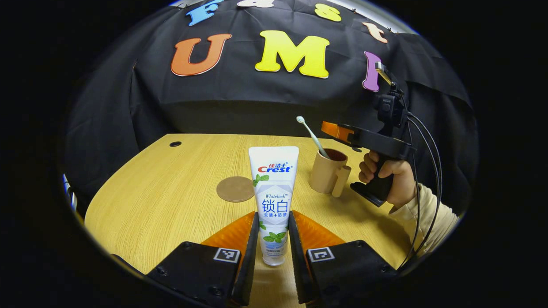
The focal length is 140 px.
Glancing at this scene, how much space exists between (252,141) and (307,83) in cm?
40.5

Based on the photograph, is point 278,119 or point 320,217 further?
point 278,119

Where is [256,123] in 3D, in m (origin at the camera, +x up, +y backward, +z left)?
(0.159, -0.626, 0.080)

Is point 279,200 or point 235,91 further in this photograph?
point 235,91

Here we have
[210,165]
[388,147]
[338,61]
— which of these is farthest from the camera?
[338,61]

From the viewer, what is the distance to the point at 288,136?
675 millimetres

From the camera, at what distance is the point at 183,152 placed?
424mm

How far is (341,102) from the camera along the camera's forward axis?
2.042 feet

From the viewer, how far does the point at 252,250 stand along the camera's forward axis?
0.241ft

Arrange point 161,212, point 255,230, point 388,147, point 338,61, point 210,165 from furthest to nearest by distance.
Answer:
point 338,61 → point 210,165 → point 161,212 → point 388,147 → point 255,230

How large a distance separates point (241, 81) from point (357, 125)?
64.4cm

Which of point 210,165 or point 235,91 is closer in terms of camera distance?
point 210,165

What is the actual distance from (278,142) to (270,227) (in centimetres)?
49.8

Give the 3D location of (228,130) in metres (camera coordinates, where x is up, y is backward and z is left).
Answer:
(0.124, -0.618, 0.209)

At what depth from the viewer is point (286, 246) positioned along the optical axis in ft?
0.424

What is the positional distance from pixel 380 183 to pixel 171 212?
0.381 metres

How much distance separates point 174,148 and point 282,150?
0.516 m

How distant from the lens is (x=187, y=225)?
0.603ft

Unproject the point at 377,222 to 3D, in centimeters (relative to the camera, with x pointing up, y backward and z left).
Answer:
(-17.1, -21.2, -22.9)

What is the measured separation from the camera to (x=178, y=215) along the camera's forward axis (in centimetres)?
19.8

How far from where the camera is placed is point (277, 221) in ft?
0.379

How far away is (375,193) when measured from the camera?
183 mm

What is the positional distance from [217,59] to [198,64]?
0.291 ft
